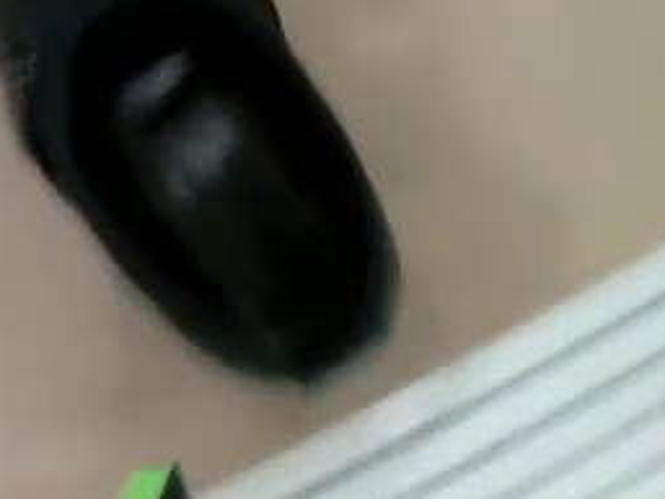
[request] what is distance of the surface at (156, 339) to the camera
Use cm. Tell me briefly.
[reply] Measured from the camera, the surface at (156, 339) is 33.1 centimetres away.
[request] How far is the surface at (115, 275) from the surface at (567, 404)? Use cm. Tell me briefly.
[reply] The 3D distance between the surface at (115, 275) and the surface at (567, 404) comes to 28.6 centimetres.
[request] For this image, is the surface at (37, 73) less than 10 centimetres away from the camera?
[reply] Nope
